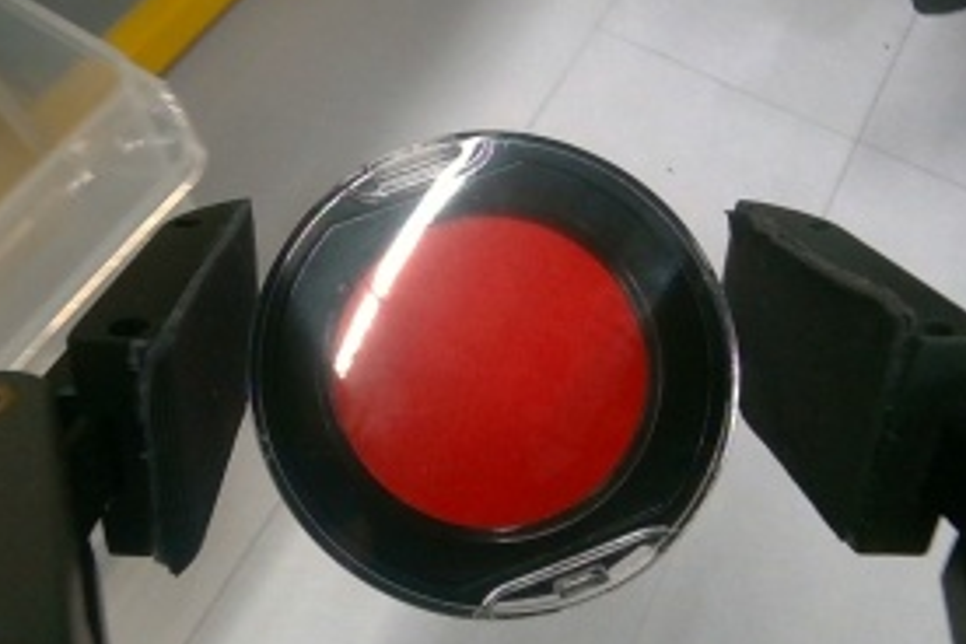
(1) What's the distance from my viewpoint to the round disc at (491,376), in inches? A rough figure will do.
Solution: 3 inches.
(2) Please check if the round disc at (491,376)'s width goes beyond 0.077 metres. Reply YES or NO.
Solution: NO.
